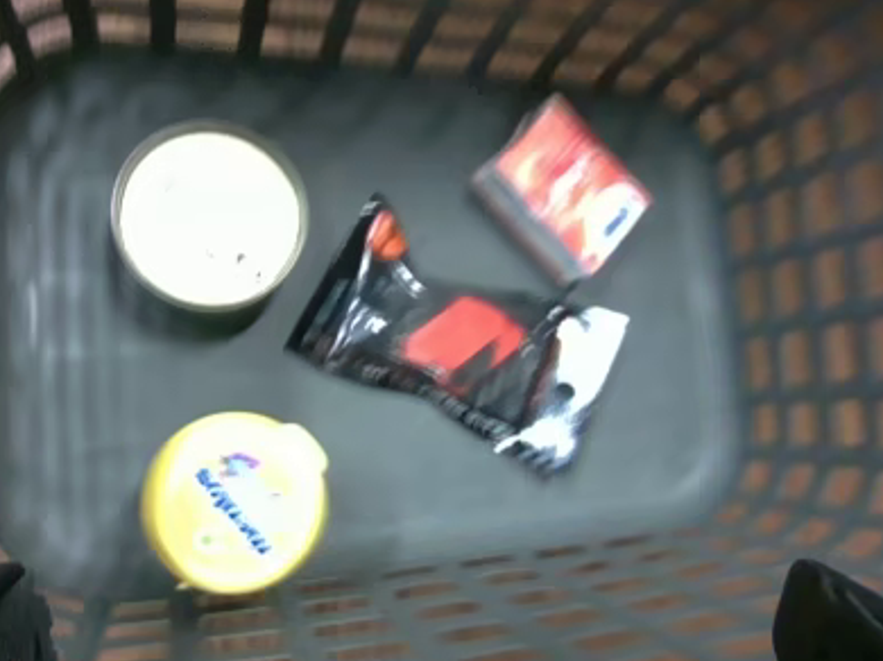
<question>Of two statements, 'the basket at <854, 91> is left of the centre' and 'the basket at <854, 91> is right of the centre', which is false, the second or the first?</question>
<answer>The first.</answer>
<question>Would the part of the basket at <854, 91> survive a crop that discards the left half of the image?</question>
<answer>Yes.</answer>
